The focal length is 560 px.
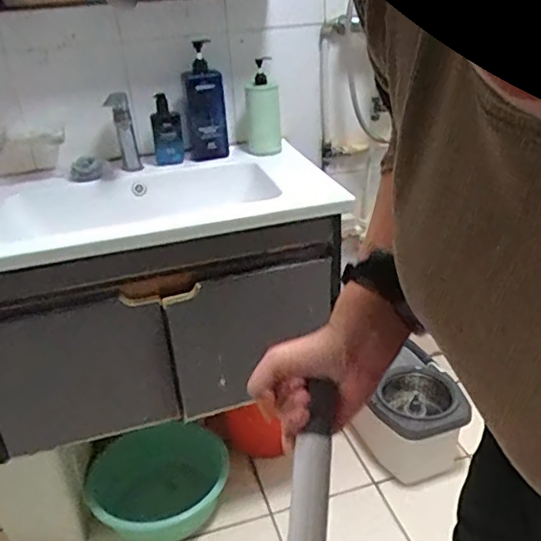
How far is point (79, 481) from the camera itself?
57.71 inches

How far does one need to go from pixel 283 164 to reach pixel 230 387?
59.8 cm

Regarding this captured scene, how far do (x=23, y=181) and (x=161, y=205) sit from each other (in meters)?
0.326

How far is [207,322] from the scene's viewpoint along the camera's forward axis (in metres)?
1.153

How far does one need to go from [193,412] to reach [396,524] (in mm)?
656

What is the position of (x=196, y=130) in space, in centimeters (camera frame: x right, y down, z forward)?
(-18.5, -34.9, 141.1)

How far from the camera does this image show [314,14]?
1.470 meters

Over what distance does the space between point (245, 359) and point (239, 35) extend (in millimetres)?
817

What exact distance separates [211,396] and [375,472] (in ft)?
1.856

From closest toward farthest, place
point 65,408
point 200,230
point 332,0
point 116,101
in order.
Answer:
1. point 200,230
2. point 65,408
3. point 116,101
4. point 332,0

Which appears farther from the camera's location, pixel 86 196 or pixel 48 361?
pixel 86 196

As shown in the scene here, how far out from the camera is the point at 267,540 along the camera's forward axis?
4.530 feet

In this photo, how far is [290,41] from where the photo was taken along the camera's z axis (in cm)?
143.2

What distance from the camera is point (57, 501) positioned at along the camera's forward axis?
146.3cm

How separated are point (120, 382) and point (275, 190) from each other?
58.4 cm

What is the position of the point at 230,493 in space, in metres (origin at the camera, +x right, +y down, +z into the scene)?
(-0.106, 0.595, 1.496)

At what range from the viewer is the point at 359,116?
153.5 centimetres

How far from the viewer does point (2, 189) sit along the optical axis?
50.48 inches

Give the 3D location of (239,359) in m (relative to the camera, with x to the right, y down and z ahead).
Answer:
(-0.068, 0.194, 1.219)

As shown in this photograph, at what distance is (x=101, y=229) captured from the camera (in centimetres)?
130.1

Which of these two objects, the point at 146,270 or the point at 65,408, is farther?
the point at 65,408

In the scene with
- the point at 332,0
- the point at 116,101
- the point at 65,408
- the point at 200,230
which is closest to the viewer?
the point at 200,230

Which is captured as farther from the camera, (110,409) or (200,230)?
(110,409)
